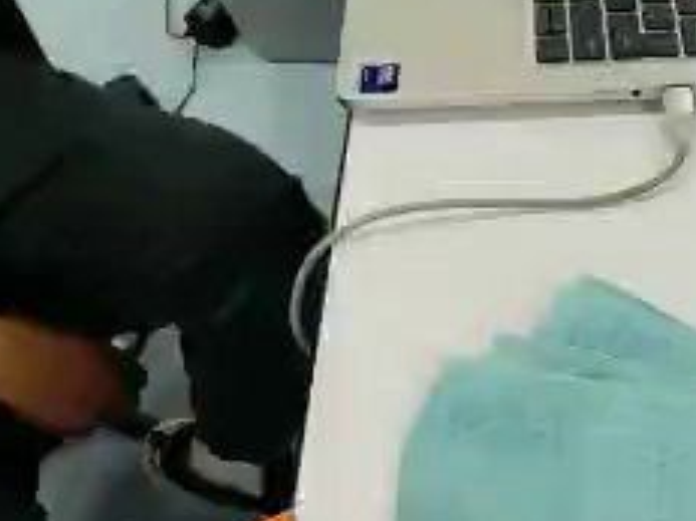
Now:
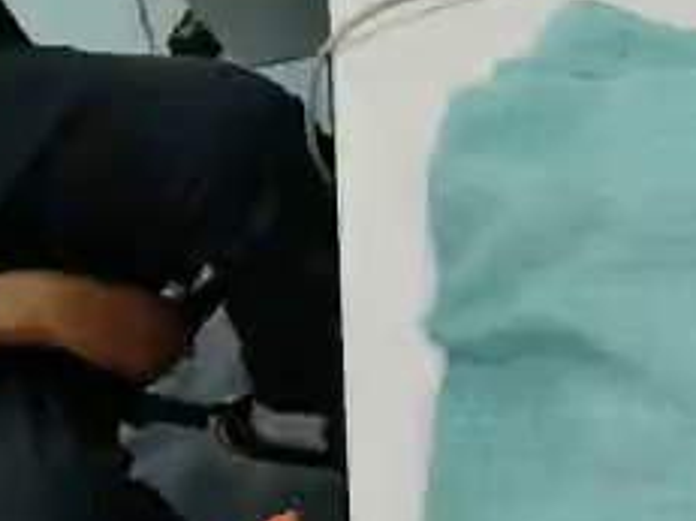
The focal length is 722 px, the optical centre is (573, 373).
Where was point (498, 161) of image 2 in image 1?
[480, 457]
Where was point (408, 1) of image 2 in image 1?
[423, 210]
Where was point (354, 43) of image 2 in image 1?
[359, 238]
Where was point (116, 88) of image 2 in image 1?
[110, 136]
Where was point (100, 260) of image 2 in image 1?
[57, 306]
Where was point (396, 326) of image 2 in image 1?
out of view
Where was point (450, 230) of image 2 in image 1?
out of view
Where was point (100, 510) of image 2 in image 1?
out of view
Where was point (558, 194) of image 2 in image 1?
out of view
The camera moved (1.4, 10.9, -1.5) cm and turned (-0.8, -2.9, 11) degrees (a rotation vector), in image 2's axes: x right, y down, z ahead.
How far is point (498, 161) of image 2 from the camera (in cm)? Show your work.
Match in image 1: (480, 457)
Lens distortion: small
Corrected for the turn = (480, 457) rotated by (0.8, 2.9, -11) degrees = (533, 459)
Shift in y = 459 - 161 = 298 px
Pixels from centre = 459 - 373 = 86 px
Depth = (focal length × move down - pixels from centre × move ahead) / shift = (722 × 10.9 - 86 × (-1.5)) / 298 = (7869.8 - (-129)) / 298 = 7998.8 / 298 = 26.8 cm
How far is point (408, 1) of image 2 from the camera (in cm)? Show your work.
Match in image 1: (423, 210)
Lens distortion: small
Corrected for the turn = (423, 210) rotated by (0.8, 2.9, -11) degrees = (431, 229)
Shift in y = 229 - 1 = 228 px
Pixels from centre = 229 - 373 = -144 px
Depth = (focal length × move down - pixels from centre × move ahead) / shift = (722 × 10.9 - (-144) × (-1.5)) / 228 = (7869.8 - 216) / 228 = 7653.8 / 228 = 33.6 cm
